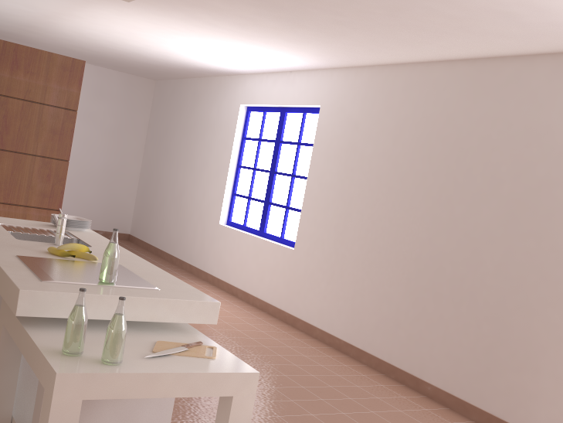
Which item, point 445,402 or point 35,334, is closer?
point 35,334

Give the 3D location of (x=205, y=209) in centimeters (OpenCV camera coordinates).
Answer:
(-94, -2, 857)

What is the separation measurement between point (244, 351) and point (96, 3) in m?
3.06

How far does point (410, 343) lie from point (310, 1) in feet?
8.56

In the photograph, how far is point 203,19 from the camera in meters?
5.52

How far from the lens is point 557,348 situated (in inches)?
161

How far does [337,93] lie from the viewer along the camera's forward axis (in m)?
6.46

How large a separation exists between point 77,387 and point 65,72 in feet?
12.4

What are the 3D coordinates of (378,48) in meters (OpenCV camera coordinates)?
(0.75, -1.26, 5.29)

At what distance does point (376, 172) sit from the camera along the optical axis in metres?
5.81

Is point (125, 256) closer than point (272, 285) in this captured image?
Yes

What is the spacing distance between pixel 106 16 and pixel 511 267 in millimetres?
4114

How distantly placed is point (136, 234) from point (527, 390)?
740cm

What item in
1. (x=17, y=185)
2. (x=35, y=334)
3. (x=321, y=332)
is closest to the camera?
(x=35, y=334)

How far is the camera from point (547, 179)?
4316mm

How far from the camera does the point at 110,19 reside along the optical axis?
6323 mm

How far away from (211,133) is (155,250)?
6.81 ft

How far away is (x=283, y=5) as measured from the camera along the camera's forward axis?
4.56m

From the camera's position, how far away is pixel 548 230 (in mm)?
4252

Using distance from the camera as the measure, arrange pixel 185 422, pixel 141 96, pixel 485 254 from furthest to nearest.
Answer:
1. pixel 141 96
2. pixel 485 254
3. pixel 185 422

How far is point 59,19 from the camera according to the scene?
22.5ft

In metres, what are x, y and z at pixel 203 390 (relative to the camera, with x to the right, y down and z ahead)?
(-0.28, 0.64, 2.45)

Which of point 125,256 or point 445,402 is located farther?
point 445,402
